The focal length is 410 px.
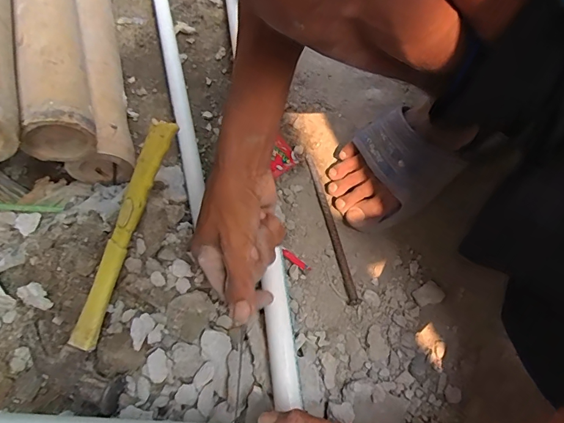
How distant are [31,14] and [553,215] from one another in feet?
1.742

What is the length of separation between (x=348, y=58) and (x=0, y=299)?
41.4cm

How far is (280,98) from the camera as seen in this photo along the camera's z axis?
0.371 m

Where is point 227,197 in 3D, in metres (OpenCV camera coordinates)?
(-0.045, -0.012, 0.340)

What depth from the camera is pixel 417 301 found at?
0.441 meters

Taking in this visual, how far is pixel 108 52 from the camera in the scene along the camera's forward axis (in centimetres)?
51.8

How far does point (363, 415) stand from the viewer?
39.4 cm

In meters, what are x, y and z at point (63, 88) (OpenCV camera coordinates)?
(-0.205, -0.116, 0.388)

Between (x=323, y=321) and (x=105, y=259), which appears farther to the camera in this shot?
(x=323, y=321)

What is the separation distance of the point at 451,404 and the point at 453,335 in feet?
0.221

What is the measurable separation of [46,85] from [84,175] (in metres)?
0.117

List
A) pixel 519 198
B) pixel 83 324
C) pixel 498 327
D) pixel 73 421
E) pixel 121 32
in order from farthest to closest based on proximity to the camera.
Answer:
pixel 121 32
pixel 498 327
pixel 83 324
pixel 519 198
pixel 73 421

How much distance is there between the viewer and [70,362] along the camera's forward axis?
38.6cm

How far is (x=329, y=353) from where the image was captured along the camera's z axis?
417mm

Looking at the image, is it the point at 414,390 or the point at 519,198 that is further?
the point at 414,390

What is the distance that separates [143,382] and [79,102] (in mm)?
275

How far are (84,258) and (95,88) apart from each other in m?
0.191

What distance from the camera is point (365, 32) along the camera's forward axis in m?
0.225

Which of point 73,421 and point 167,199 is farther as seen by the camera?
point 167,199

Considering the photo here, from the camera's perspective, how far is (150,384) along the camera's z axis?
0.392m

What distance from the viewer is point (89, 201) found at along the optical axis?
46.0 cm

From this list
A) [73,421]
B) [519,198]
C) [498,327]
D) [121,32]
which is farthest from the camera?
[121,32]

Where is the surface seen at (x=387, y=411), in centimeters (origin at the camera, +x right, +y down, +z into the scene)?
(10.3, 19.5, 39.4)
